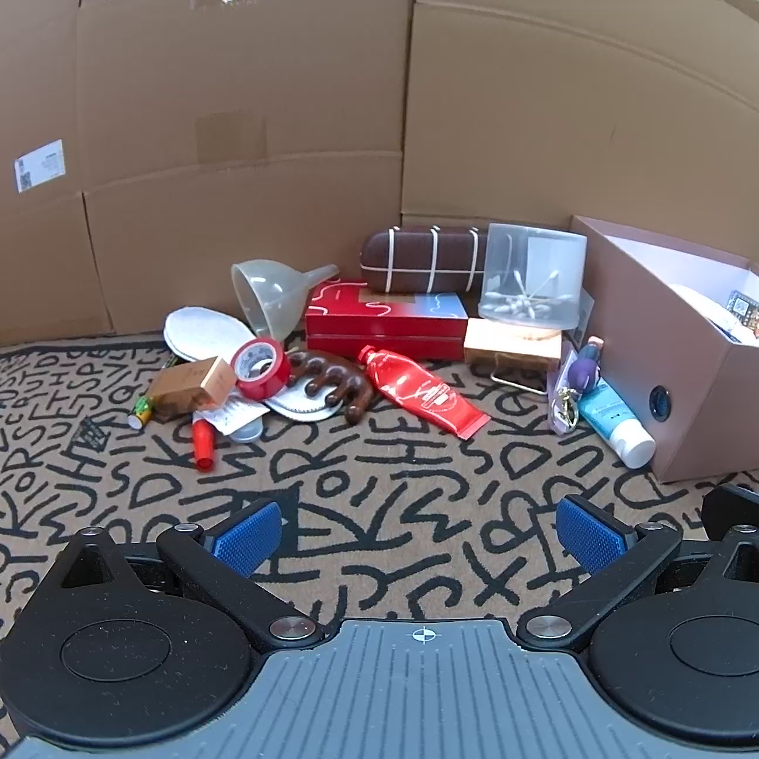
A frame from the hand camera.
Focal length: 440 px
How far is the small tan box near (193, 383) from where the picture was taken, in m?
Its depth is about 0.286 m.
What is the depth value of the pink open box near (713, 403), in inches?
Somewhere near 9.4 in.
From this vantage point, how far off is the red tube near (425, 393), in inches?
It's about 13.5 in away.
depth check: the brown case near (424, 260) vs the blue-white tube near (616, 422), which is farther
Probably the brown case.
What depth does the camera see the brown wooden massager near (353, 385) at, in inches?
13.6 in.
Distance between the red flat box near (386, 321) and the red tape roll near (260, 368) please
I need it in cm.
Approximately 11.3 cm.
